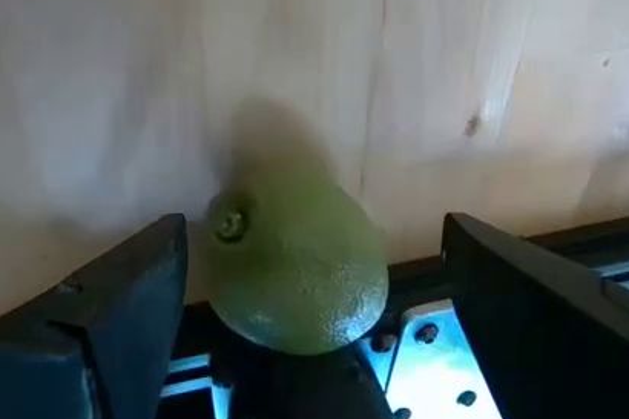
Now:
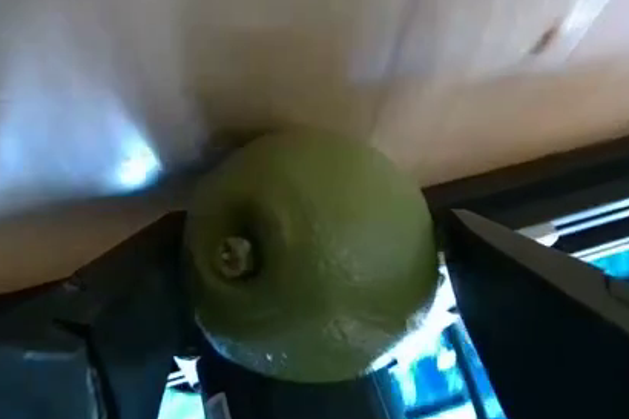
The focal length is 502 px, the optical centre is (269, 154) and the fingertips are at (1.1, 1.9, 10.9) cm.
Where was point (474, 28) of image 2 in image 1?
[418, 111]
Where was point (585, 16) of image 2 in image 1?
[496, 107]
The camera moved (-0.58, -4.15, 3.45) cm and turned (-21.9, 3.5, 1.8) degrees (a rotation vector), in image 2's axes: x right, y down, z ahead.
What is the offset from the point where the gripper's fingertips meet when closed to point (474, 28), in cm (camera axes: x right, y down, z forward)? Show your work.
In image 1: (418, 111)
Lens distortion: small
With the camera's turn undone = (418, 111) rotated by (21.9, -3.5, -1.8) degrees = (395, -102)
Shift in y = -102 - 28 = -130 px
Pixels from centre = -102 - 154 = -256 px
Depth = (focal length * move down - pixels from centre * move ahead) / shift = (502 * (-4.15) - (-256) * 3.45) / (-130) = (-2083.3 - (-883.2)) / (-130) = -1200.1 / (-130) = 9.2 cm
Right of the camera = (x - centre x) * depth / focal length = (474 - 269) * 9.2 / 502 = 3.8 cm
Down from the camera = (y - centre y) * depth / focal length = (28 - 154) * 9.2 / 502 = -2.3 cm
Offset = (right, down, depth) - fingertips = (3.8, -2.3, 9.2) - (1.1, 1.9, 10.9) = (2.7, -4.2, -1.7) cm
Would the fingertips close on that exact spot? no
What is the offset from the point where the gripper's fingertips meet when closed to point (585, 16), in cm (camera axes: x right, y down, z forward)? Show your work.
In image 1: (496, 107)
Lens distortion: small
With the camera's turn undone = (496, 107) rotated by (21.9, -3.5, -1.8) degrees = (480, -108)
Shift in y = -108 - 16 = -124 px
Pixels from centre = -108 - 154 = -262 px
Depth = (focal length * move down - pixels from centre * move ahead) / shift = (502 * (-4.15) - (-262) * 3.45) / (-124) = (-2083.3 - (-903.9)) / (-124) = -1179.4 / (-124) = 9.5 cm
Right of the camera = (x - centre x) * depth / focal length = (585 - 269) * 9.5 / 502 = 6.0 cm
Down from the camera = (y - centre y) * depth / focal length = (16 - 154) * 9.5 / 502 = -2.6 cm
Offset = (right, down, depth) - fingertips = (6.0, -2.6, 9.5) - (1.1, 1.9, 10.9) = (4.9, -4.5, -1.4) cm
Would the fingertips close on that exact spot? no
